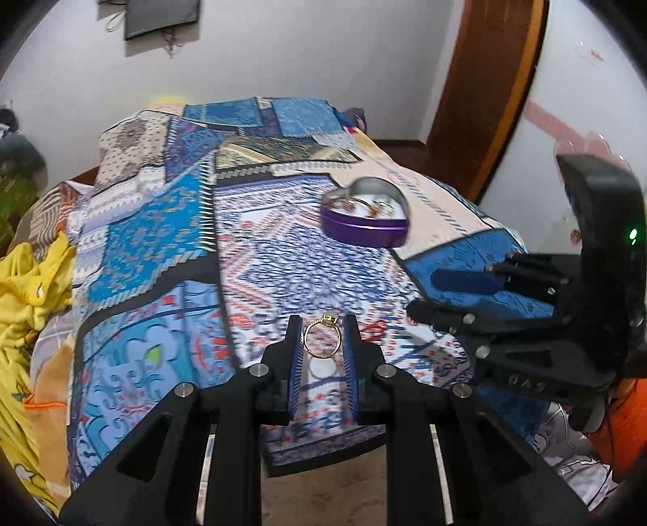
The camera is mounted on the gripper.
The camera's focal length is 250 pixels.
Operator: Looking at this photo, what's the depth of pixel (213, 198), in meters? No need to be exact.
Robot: approximately 0.29 m
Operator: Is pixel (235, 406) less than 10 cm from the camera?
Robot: yes
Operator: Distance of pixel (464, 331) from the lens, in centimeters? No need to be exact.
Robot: approximately 12 cm
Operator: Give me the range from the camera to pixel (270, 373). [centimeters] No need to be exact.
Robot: approximately 8 cm
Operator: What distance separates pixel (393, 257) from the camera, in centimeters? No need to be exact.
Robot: approximately 25 cm
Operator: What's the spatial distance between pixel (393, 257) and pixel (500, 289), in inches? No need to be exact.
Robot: approximately 5 in
